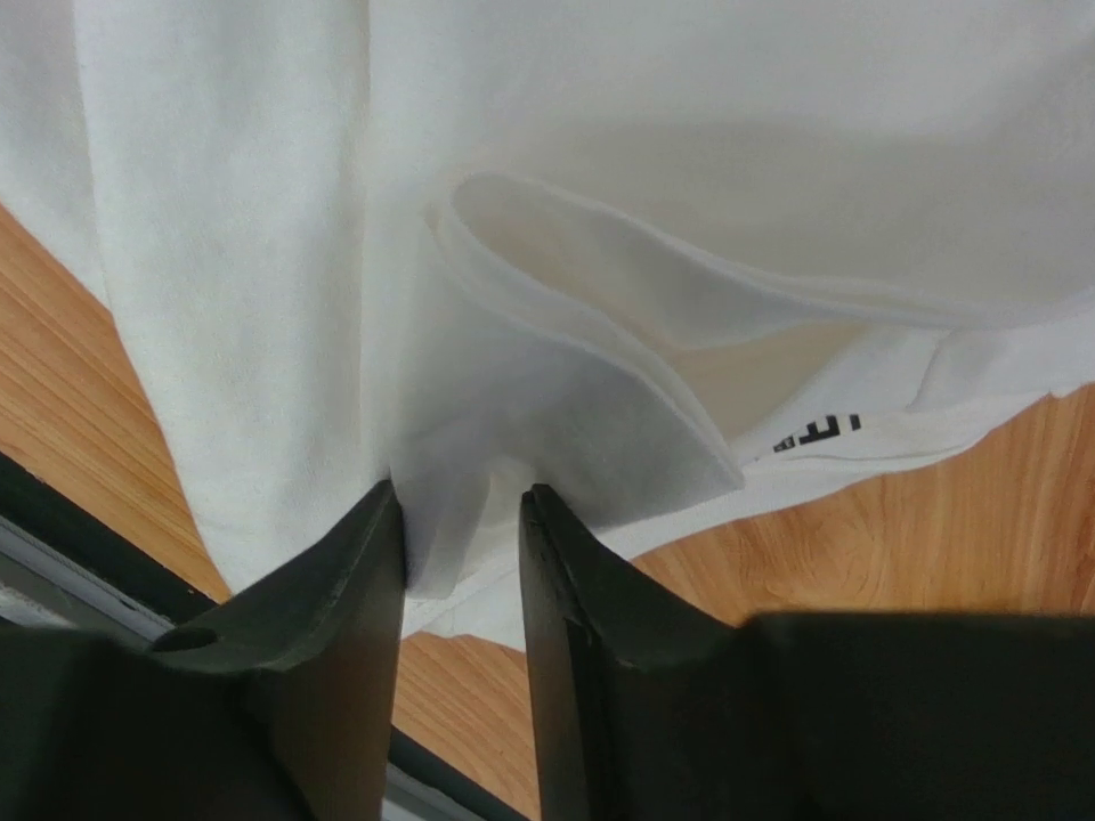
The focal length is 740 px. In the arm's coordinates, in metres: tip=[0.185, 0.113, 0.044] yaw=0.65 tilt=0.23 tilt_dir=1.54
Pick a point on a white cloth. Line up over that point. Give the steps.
White cloth: at (494, 246)
Spot straight below the gripper: (458, 492)
Offset right in the image ≈ 0.009 m
Offset up in the image ≈ 0.046 m
Image right, in the arm's axes = (cos(yaw), sin(yaw)) = (cos(0.65), sin(0.65)) = (0.796, 0.605)
Image up, in the arm's axes = (-sin(yaw), cos(yaw)) = (-0.605, 0.796)
Move = offset right × image right + offset up × image up = 0.009 × (0.796, 0.605) + 0.046 × (-0.605, 0.796) = (-0.021, 0.042) m
New position = tip + move = (0.185, 0.113) + (-0.021, 0.042) = (0.164, 0.155) m
Distance to move = √((-0.021)² + 0.042²) = 0.047 m
Already lined up (within 0.02 m)? 0.047 ≥ 0.02, so no
